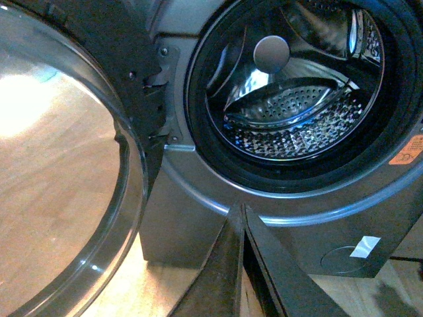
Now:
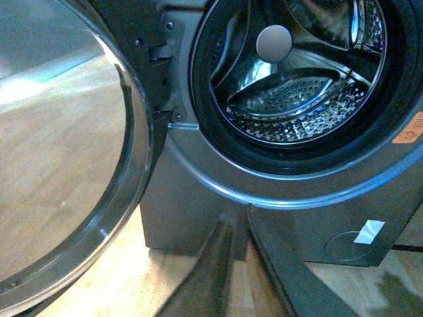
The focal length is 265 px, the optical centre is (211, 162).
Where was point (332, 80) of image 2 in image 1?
[329, 89]
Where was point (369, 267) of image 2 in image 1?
[364, 278]
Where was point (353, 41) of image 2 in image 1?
[351, 50]
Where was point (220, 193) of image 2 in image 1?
[217, 211]
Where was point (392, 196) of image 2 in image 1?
[389, 213]
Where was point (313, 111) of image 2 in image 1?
[311, 120]
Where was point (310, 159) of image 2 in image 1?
[307, 177]
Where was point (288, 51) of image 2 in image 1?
[286, 61]
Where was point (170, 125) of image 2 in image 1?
[166, 146]
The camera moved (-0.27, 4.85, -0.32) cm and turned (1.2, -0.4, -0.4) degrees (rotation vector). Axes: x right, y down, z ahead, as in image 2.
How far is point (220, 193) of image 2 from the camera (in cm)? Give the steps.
Match in image 1: (217, 211)
Lens distortion: small
Corrected for the turn = (217, 211) rotated by (-1.2, 0.4, 0.4) degrees = (219, 217)
Parallax in y = 217 - 193 = 24 px
Pixels from centre = 217 - 162 = 55 px
Depth = (focal length · move down - pixels from centre · move ahead) / parallax = (265 · 4.85 - 55 · (-0.32)) / 24 = (1285.25 - (-17.6)) / 24 = 1302.85 / 24 = 54.3 cm
